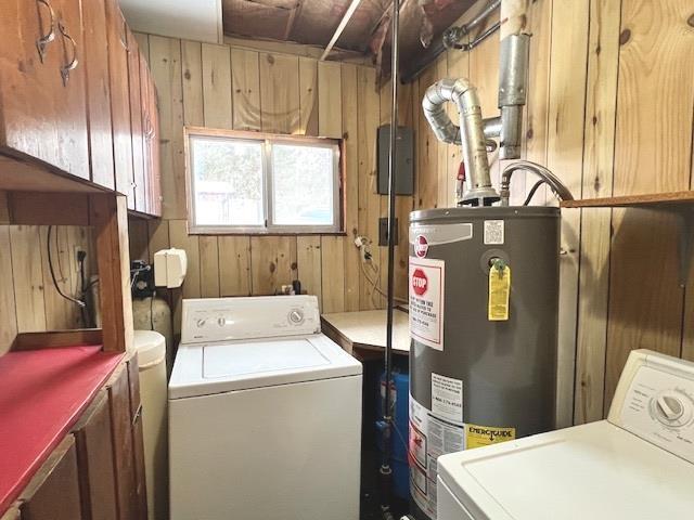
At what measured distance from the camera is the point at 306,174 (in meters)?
2.45

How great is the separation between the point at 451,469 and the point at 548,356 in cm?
51

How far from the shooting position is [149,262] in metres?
2.10

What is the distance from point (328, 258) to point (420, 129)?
3.40 ft

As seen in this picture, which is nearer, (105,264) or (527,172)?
(105,264)

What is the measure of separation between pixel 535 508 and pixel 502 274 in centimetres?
55

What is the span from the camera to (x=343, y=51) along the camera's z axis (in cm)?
234

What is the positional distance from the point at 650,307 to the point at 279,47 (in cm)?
233

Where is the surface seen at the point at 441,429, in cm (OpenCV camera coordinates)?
(29, 52, 112)

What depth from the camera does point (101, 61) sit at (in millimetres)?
1037

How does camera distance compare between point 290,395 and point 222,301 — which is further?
point 222,301

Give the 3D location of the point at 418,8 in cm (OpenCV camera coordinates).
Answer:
(35, -124, 179)

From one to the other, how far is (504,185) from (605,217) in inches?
12.9

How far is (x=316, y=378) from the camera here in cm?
144

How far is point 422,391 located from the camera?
1.18 metres

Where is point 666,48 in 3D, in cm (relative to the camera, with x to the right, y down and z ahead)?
(88, -58, 100)

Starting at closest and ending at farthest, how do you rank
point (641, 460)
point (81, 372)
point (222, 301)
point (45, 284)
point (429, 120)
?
point (641, 460) → point (81, 372) → point (45, 284) → point (429, 120) → point (222, 301)

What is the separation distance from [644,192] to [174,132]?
221 centimetres

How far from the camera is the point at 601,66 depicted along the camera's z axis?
3.88ft

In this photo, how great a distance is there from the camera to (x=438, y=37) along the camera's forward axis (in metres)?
2.04

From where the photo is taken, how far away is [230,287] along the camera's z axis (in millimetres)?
2242

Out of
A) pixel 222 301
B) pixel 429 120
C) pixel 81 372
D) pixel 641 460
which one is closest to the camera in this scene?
pixel 641 460

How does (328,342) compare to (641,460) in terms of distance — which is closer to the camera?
(641,460)
